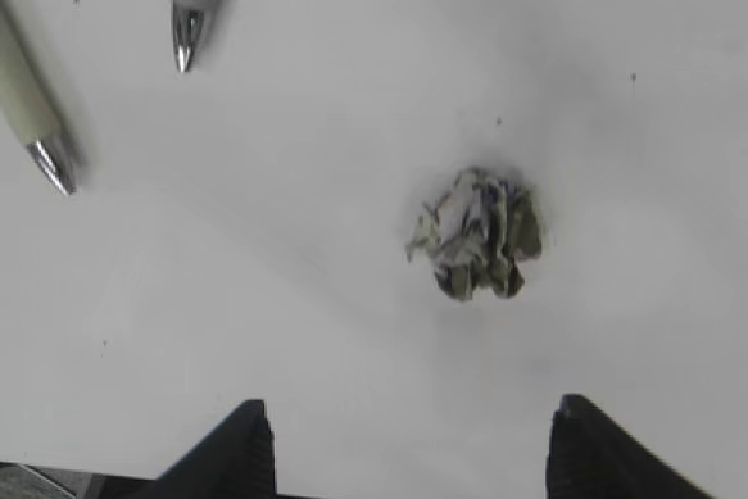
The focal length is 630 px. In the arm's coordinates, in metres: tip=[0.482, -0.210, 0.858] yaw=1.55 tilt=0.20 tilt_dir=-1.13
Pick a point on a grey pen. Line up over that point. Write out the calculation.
Grey pen: at (32, 118)
Where the gripper would land: (444, 263)
Error right in the picture ≈ -0.114 m
Error up in the picture ≈ 0.035 m
Picture right, in the arm's axes = (cos(yaw), sin(yaw)) = (cos(1.55), sin(1.55)) = (0.021, 1.000)
Picture up, in the arm's axes = (-sin(yaw), cos(yaw)) = (-1.000, 0.021)
Move = error right × picture right + error up × picture up = -0.114 × (0.021, 1.000) + 0.035 × (-1.000, 0.021) = (-0.037, -0.113) m
Target = tip + move = (0.482, -0.210) + (-0.037, -0.113) = (0.445, -0.323) m
Distance to move = √((-0.037)² + (-0.113)²) = 0.119 m
Already lined up (within 0.02 m)? 0.119 ≥ 0.02, so no
